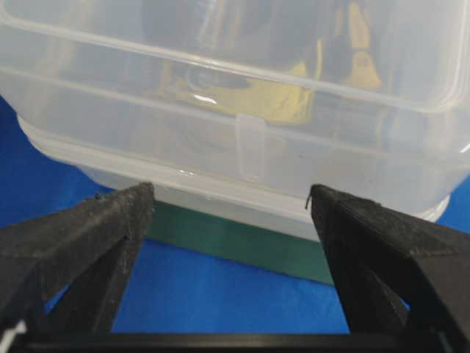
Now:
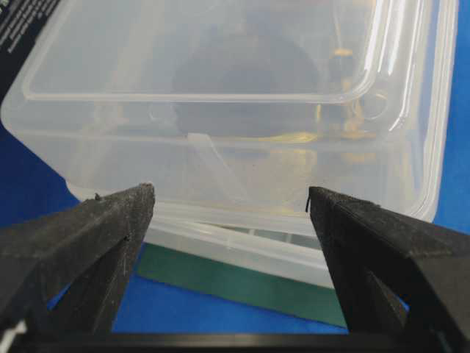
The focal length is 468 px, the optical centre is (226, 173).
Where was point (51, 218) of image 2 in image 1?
on the gripper
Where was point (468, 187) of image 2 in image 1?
out of view
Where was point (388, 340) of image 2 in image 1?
on the gripper
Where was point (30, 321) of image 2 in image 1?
on the gripper
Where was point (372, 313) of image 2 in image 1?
on the gripper
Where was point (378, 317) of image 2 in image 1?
on the gripper
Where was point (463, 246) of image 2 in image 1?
on the gripper
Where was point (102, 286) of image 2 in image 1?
on the gripper
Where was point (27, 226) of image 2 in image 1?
on the gripper
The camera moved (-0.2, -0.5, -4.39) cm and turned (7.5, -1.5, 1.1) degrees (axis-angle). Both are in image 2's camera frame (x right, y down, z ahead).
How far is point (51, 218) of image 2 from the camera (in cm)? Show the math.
Match in image 1: it moves with the camera, so can't triangulate
Depth ≈ 11.7 cm
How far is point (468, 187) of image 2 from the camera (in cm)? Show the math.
Match in image 1: out of view, so can't triangulate
Depth ≈ 32.0 cm
